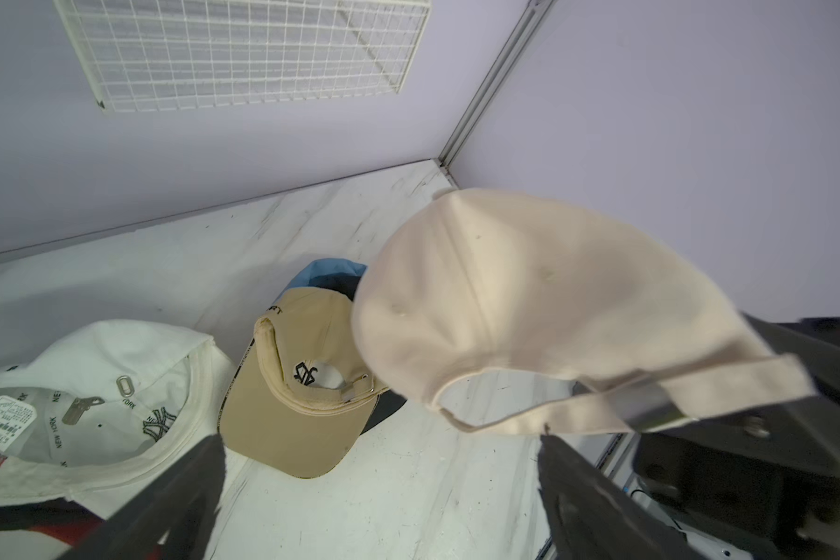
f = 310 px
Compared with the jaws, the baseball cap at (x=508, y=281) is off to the right.
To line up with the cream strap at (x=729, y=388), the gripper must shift right.
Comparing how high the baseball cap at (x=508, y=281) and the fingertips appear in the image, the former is higher.
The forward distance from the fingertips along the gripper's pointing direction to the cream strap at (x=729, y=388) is 3 cm.
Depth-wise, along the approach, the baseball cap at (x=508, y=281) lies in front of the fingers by 8 cm.
